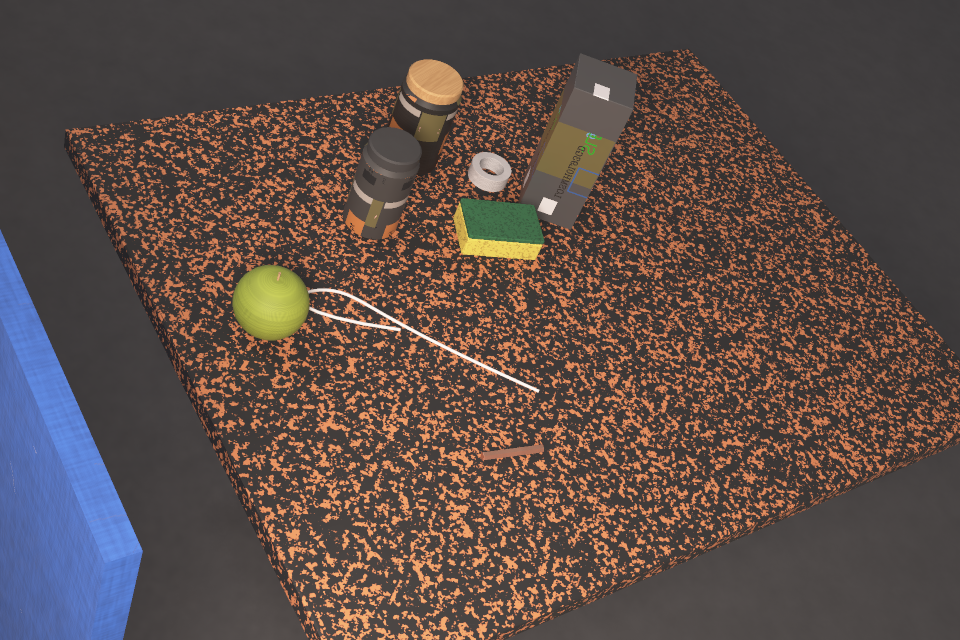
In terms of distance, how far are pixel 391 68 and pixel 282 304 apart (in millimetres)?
1514

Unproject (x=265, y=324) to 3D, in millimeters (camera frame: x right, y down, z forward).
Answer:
(-214, 4, 1246)

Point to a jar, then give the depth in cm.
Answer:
[428, 107], 144.0 cm

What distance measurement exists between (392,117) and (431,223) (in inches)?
5.30

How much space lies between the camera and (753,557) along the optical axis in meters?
2.111

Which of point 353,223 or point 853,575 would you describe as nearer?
point 353,223

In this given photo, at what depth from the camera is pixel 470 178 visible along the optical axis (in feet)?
5.089

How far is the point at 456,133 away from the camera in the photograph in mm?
1603

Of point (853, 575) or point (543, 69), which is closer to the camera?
point (543, 69)

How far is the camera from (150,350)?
2.001 metres

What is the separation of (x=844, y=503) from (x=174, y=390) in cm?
119.5

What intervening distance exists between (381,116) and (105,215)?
391 mm

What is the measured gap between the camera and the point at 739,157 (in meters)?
1.763

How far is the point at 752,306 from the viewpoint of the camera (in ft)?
5.131

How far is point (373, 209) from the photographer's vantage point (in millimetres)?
1390

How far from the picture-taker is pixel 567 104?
1417 millimetres

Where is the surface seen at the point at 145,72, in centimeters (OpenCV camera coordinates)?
(-64.7, -47.9, 241.8)

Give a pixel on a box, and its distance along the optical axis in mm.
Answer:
[578,140], 1450 mm

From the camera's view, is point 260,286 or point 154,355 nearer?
point 260,286
